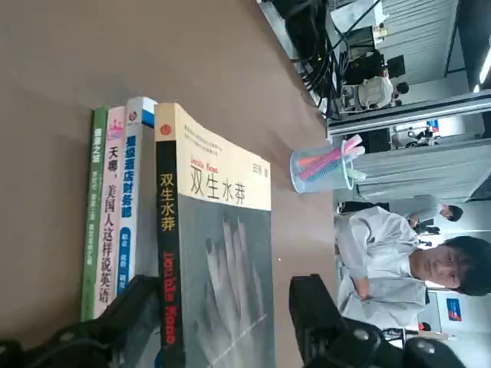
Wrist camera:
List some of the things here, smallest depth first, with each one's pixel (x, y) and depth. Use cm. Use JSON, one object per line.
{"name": "white and blue book", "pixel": [138, 252], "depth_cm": 16.5}
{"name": "pink book", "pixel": [108, 244], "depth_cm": 17.4}
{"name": "green book", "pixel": [99, 129], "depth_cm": 19.2}
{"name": "clear plastic pen cup", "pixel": [324, 169], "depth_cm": 51.3}
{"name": "white office chair", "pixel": [350, 100], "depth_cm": 531.4}
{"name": "black computer monitor", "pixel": [396, 66], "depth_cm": 564.3}

